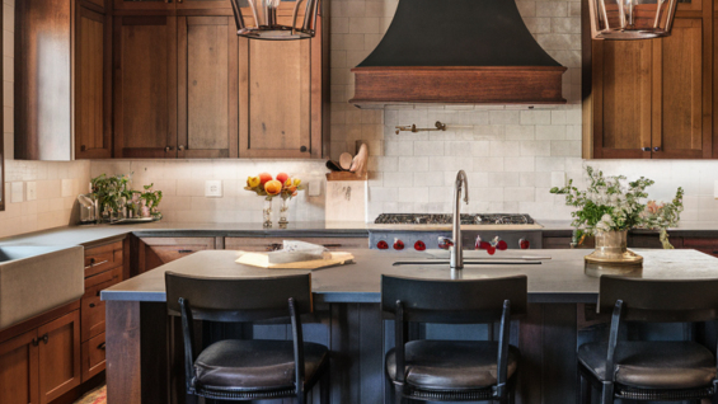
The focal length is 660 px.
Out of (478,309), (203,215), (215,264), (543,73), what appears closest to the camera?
(478,309)

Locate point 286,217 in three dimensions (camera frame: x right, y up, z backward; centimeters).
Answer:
(-52, -11, -507)

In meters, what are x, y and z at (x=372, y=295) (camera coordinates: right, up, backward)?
(0.05, -0.31, -2.23)

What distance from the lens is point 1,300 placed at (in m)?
3.17

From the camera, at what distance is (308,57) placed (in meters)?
4.65

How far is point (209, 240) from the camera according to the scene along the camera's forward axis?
4.63 meters

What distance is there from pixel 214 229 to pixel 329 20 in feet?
5.73

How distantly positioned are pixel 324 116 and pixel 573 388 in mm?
2833

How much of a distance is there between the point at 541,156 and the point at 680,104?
42.0 inches

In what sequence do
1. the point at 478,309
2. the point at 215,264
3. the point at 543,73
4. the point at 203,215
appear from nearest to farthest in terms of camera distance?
the point at 478,309 < the point at 215,264 < the point at 543,73 < the point at 203,215

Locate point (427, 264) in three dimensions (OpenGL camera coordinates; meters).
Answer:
(0.29, -0.26, -2.72)

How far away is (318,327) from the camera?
2639 mm

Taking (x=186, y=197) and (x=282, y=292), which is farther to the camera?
(x=186, y=197)

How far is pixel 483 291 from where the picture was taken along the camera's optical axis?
2.02 m

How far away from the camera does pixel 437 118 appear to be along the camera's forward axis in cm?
495

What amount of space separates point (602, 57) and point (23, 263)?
143 inches

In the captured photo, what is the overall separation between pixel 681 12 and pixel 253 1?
3417 mm

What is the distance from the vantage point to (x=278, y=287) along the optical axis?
2.15 metres

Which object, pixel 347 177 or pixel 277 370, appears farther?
pixel 347 177

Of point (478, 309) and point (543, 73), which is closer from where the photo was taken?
point (478, 309)

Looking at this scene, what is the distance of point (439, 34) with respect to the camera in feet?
14.4

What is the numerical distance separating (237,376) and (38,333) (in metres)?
1.80

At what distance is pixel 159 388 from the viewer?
8.58 feet
